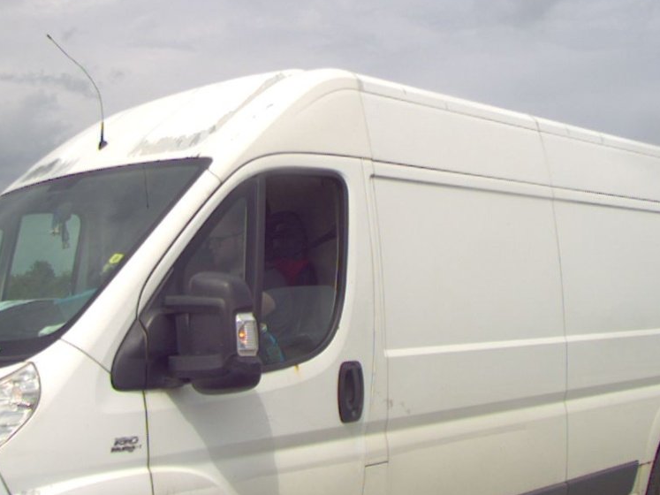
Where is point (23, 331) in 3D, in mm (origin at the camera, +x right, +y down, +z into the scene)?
(-1161, 303, 3197)

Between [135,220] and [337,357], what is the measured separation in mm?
1014

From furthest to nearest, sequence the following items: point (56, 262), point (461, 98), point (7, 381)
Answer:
point (56, 262), point (461, 98), point (7, 381)

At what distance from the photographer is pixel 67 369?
108 inches

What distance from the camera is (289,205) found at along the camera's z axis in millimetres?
3866

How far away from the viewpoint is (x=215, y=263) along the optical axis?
9.80ft

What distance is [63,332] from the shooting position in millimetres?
3046

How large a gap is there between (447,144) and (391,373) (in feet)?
3.55

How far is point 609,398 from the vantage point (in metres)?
4.84

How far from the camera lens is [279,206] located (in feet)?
12.5

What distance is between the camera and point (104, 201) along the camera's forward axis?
4571 mm

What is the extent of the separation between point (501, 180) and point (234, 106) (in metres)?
1.30

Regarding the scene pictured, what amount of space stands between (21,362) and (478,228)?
82.7 inches

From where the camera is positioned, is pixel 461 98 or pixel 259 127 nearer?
pixel 259 127

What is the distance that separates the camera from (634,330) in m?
5.07

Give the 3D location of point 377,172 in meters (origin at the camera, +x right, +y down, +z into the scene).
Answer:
(0.18, -0.28, 3.57)

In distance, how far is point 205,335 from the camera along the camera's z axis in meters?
2.85

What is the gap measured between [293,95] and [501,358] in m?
1.48

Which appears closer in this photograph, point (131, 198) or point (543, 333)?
point (543, 333)

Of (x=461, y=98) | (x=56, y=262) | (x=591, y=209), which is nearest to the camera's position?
(x=461, y=98)

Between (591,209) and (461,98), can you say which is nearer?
(461,98)

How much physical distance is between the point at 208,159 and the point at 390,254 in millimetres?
823

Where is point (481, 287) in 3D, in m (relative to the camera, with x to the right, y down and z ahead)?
(0.67, 0.17, 4.05)
